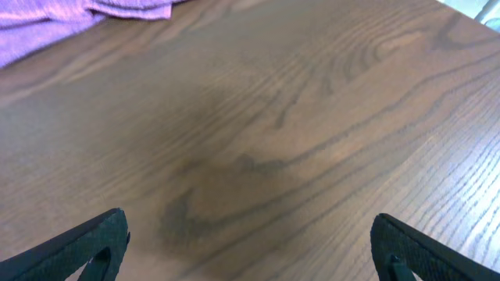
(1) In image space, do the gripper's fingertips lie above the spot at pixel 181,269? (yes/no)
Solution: Yes.
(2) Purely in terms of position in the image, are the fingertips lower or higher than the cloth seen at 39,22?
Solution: Lower.
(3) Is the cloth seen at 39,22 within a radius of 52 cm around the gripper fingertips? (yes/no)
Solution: Yes.
